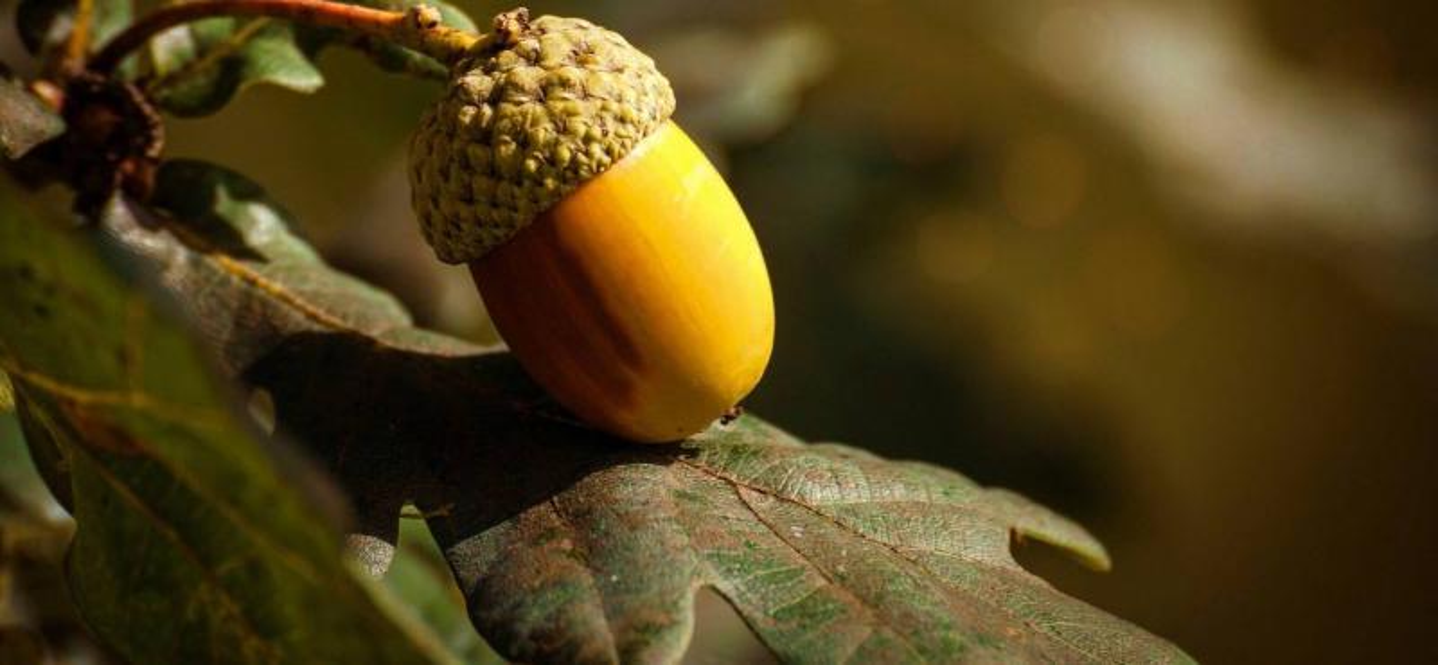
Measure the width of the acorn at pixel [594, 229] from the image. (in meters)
roughly 0.017 m

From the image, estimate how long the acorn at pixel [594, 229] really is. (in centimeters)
2.9 cm or so.

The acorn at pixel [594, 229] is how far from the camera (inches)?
5.3 in or so.

